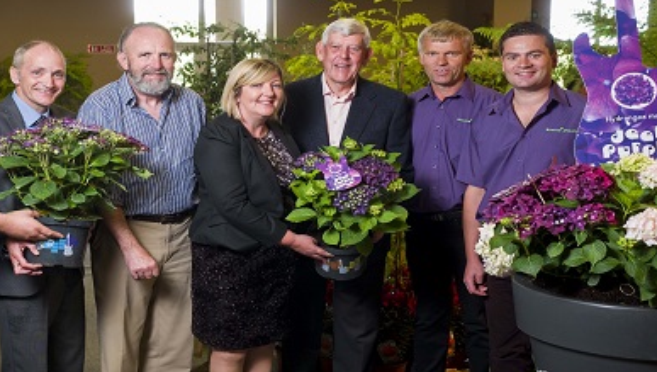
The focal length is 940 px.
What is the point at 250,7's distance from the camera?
10195mm

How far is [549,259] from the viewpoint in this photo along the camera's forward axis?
235 cm

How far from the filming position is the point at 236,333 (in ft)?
10.8

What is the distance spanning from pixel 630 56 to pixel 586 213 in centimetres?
91

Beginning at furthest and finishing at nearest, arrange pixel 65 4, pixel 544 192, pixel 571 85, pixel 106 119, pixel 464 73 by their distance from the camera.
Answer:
pixel 65 4, pixel 571 85, pixel 464 73, pixel 106 119, pixel 544 192

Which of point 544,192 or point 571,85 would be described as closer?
point 544,192

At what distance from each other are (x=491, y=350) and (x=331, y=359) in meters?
1.11

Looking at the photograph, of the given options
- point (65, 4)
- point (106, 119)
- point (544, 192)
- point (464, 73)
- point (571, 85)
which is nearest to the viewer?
point (544, 192)

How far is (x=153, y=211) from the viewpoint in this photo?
3311 millimetres

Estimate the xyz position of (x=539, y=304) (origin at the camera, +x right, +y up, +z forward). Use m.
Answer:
(0.52, -0.30, 2.40)

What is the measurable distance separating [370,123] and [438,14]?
7292mm

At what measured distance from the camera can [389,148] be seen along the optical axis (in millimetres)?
3665

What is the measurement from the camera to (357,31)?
358 cm

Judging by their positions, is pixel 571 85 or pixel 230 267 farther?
pixel 571 85

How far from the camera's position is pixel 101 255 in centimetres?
335

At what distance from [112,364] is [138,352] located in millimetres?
132

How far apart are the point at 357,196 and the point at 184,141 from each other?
2.26 feet

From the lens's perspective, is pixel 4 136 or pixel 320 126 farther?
pixel 320 126

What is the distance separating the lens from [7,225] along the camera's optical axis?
2783 millimetres

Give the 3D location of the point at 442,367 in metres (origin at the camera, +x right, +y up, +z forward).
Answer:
(0.47, -0.76, 3.98)

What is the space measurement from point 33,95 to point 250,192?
31.6 inches

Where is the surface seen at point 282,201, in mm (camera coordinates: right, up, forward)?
(-160, -53, 3283)

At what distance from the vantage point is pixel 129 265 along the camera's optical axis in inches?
126
